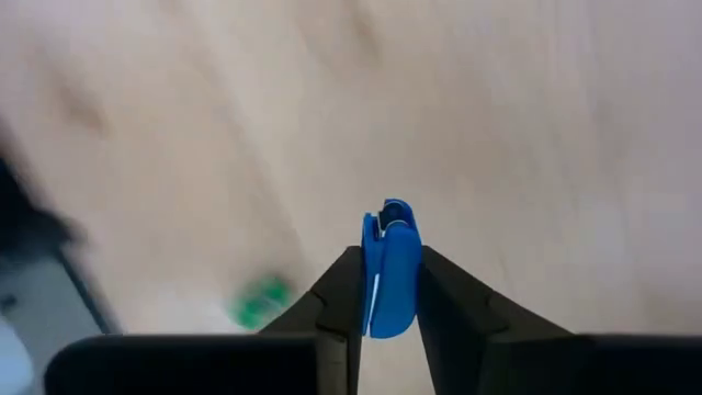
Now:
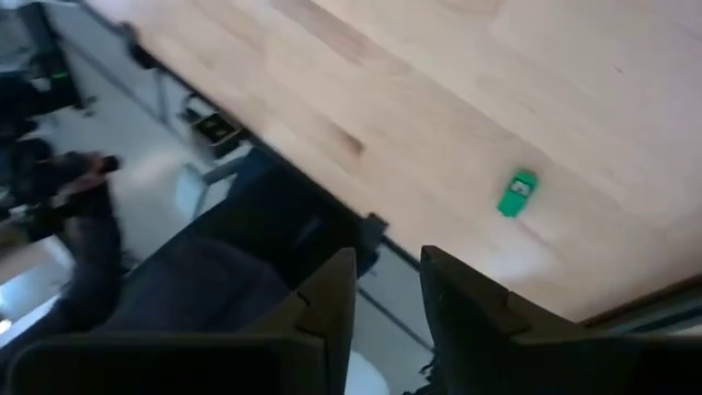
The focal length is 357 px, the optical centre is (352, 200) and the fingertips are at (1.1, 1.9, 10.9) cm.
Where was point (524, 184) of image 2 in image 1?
[273, 300]
